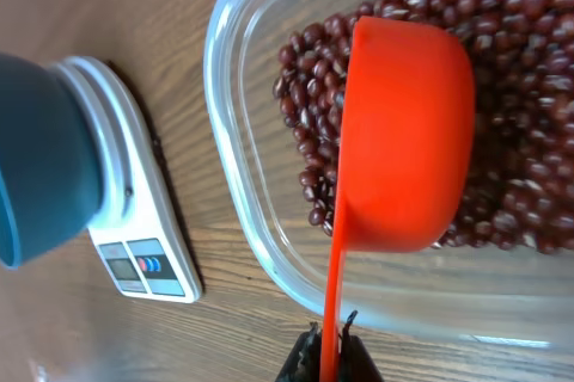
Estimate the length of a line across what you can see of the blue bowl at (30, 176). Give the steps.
Real size: about 13.6 cm
Edges: (31, 63), (31, 258)
Size in pixels = 258 - 63 = 195 px
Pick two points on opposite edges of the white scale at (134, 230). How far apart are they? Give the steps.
Real size: about 21.3 cm
Edges: (76, 57), (159, 300)
Size in pixels = sqrt((159 - 76)^2 + (300 - 57)^2) = 257 px
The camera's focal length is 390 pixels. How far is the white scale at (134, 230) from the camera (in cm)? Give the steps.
Distance = focal length * real size / size in pixels = 390 * 21.3 / 257 = 32.3 cm
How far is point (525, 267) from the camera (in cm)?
16.0
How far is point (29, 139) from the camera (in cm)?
24.3
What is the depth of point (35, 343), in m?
0.876
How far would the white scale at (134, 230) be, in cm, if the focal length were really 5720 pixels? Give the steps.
Distance = focal length * real size / size in pixels = 5720 * 21.3 / 257 = 474.1 cm
